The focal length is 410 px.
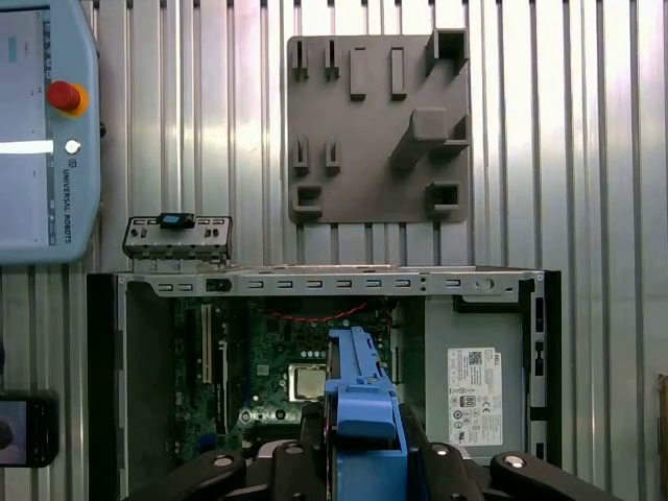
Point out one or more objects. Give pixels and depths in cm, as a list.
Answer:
- blue carrier [360,401]: 12.5 cm
- teach pendant [42,125]: 44.3 cm
- grey power supply [475,377]: 32.4 cm

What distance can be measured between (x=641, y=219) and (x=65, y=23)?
69.2cm

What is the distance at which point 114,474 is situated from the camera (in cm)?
31.0

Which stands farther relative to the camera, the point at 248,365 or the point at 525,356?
the point at 248,365

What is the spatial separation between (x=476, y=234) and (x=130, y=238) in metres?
0.37

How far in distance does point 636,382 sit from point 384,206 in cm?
36.7

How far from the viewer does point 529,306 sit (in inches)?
12.41

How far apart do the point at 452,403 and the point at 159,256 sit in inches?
10.68

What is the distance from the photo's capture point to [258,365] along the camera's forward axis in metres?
0.46

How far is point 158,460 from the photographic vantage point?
0.40m

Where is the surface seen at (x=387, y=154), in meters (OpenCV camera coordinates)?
(0.061, -0.116, 0.475)

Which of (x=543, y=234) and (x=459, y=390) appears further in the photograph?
(x=543, y=234)

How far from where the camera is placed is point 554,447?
312 millimetres

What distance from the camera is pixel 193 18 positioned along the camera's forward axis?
0.48 meters

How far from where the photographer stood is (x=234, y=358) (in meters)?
0.41

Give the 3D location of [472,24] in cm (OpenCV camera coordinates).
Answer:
(16.4, -27.4, 48.5)

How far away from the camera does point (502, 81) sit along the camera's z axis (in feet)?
1.59

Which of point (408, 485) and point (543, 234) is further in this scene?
point (543, 234)
